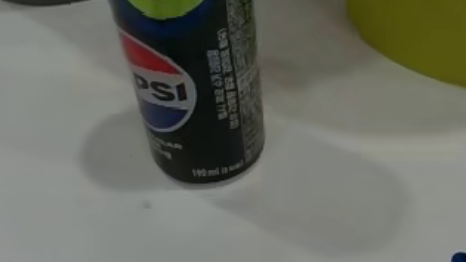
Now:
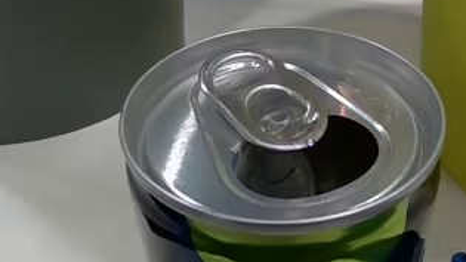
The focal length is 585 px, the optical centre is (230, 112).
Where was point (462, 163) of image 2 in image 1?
[356, 13]
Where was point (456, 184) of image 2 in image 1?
[355, 30]
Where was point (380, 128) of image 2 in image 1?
out of view
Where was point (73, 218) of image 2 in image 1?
[95, 47]
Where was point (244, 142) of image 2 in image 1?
out of view
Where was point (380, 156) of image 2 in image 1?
out of view
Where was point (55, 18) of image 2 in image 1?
out of view
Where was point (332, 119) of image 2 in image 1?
out of view
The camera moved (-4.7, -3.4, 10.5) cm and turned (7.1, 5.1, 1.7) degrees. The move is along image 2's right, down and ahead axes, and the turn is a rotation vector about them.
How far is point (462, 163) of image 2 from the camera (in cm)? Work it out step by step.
In image 1: (356, 13)
Lens distortion: small
Corrected for the turn = (356, 13) rotated by (-7.1, -5.1, -1.7) degrees = (299, 85)
Shift in x = 299 - 462 = -163 px
Pixels from centre = 299 - 230 = 69 px
Depth = (focal length × move right - pixels from centre × move ahead) / shift = (585 × (-4.7) - 69 × 10.5) / (-163) = (-2749.5 - 724.5) / (-163) = -3474 / (-163) = 21.3 cm
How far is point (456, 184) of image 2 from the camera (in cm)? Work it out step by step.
In image 1: (355, 30)
Lens distortion: small
Corrected for the turn = (355, 30) rotated by (-7.1, -5.1, -1.7) degrees = (299, 101)
Shift in x = 299 - 456 = -157 px
Pixels from centre = 299 - 230 = 69 px
Depth = (focal length × move right - pixels from centre × move ahead) / shift = (585 × (-4.7) - 69 × 10.5) / (-157) = (-2749.5 - 724.5) / (-157) = -3474 / (-157) = 22.1 cm
